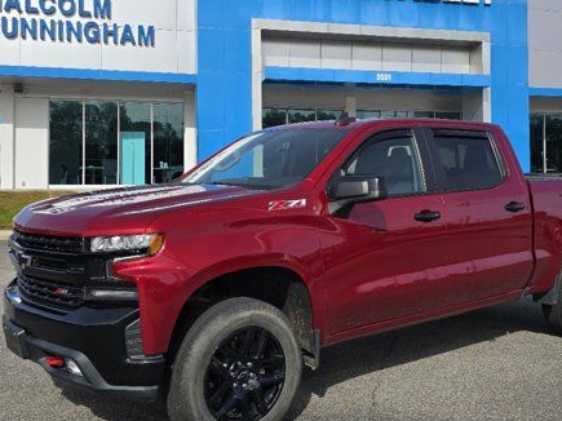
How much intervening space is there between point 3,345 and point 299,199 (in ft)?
11.5

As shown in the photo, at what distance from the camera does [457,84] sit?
22.2 meters

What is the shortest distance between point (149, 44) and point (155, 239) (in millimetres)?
18549

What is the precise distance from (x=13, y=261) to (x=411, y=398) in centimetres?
276

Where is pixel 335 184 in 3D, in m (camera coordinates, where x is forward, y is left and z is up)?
(3.95, -0.35, 0.17)

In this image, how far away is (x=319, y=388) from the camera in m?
4.53

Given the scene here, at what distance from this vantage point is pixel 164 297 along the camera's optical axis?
3262 millimetres

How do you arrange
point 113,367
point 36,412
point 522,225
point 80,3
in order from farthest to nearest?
1. point 80,3
2. point 522,225
3. point 36,412
4. point 113,367

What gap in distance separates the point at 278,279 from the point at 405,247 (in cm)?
94

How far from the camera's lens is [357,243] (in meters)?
3.98

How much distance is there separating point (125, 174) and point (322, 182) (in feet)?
63.6

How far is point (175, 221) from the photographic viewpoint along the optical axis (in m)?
3.32

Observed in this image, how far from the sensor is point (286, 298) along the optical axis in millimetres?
3981

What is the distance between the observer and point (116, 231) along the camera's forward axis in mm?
3241

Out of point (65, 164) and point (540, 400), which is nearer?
point (540, 400)

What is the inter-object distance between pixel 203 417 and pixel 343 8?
20262 mm

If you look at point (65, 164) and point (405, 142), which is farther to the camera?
point (65, 164)

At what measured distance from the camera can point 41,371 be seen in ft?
16.4

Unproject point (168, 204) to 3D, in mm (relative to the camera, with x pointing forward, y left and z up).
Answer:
(3561, 636, 35)

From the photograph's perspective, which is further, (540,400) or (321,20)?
(321,20)

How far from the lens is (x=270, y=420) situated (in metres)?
3.65

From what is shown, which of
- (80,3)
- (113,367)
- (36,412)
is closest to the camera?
(113,367)

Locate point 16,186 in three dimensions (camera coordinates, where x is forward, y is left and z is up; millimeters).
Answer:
(21665, 9034, 834)
